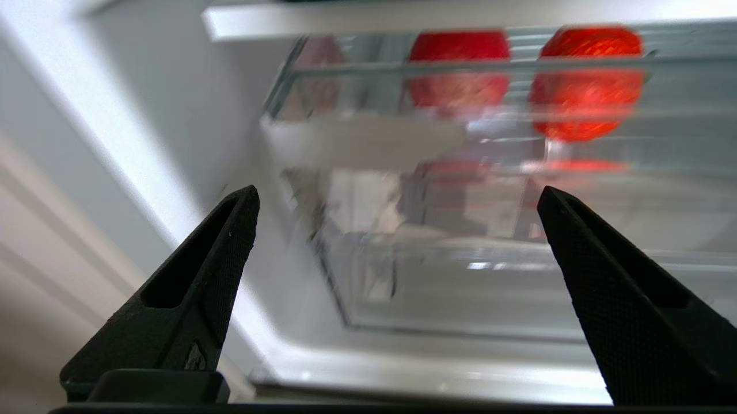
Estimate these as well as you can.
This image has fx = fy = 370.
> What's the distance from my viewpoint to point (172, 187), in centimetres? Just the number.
13
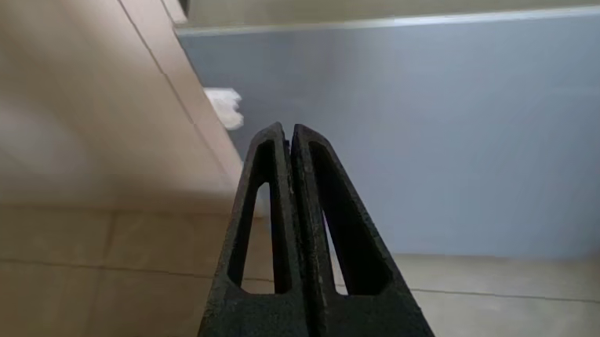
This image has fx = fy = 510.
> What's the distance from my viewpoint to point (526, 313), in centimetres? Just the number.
112
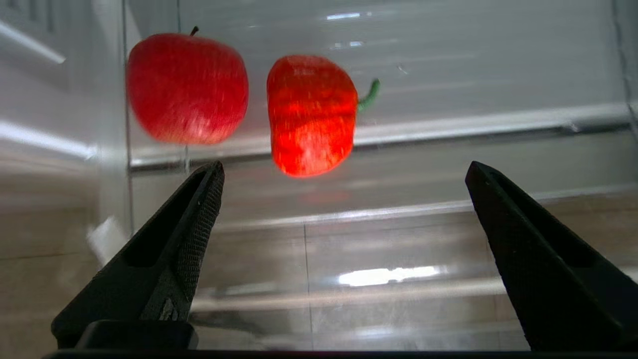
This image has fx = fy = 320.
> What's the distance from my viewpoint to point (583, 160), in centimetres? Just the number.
31
